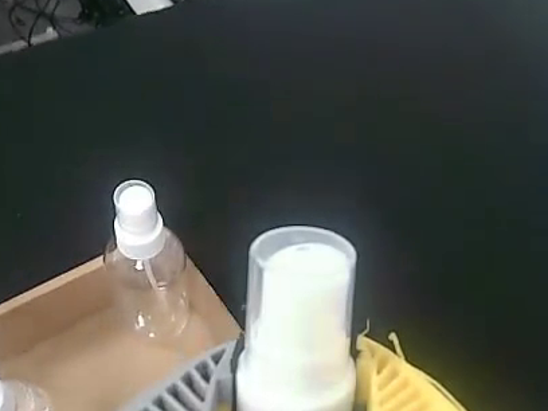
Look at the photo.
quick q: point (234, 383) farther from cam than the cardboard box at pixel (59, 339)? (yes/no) no
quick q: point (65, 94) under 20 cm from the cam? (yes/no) no
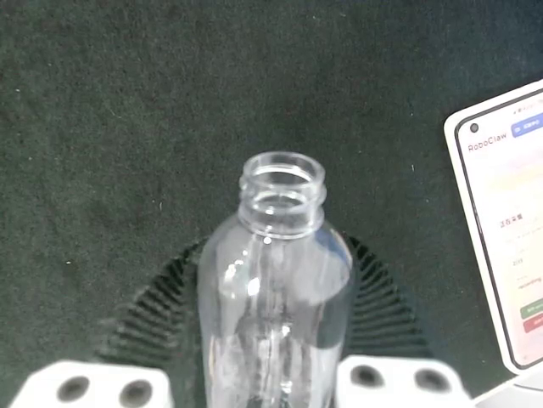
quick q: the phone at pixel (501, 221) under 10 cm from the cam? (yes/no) no
